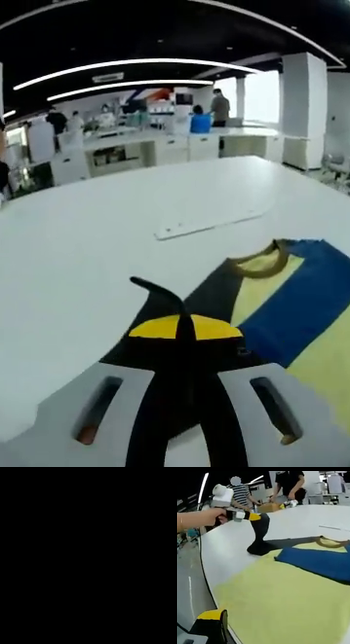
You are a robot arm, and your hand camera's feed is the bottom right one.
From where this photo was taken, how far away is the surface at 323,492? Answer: 82.1 inches.
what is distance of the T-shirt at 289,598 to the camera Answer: 10.1 inches.
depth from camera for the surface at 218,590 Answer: 14.4 inches.
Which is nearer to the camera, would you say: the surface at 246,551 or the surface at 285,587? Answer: The surface at 285,587.
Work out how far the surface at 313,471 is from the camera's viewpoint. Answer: 93.7 inches.
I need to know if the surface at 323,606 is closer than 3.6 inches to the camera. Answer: No.
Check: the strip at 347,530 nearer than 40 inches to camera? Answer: Yes.
